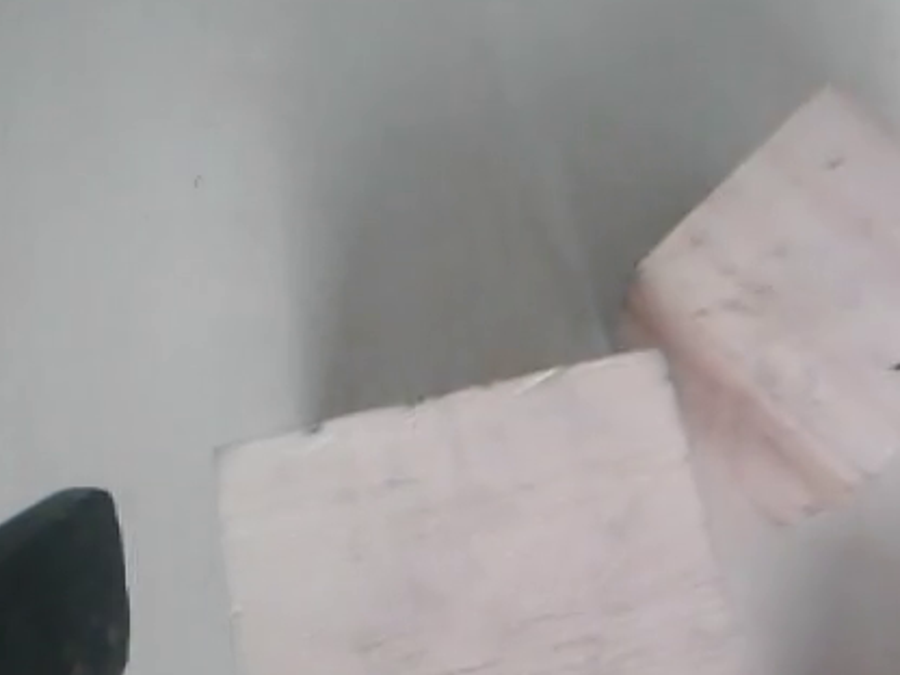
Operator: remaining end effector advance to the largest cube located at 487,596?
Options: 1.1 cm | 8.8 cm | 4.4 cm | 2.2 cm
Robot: 4.4 cm
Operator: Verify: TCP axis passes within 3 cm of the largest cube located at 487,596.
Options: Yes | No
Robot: No
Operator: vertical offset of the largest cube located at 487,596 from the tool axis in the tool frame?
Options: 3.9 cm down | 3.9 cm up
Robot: 3.9 cm down
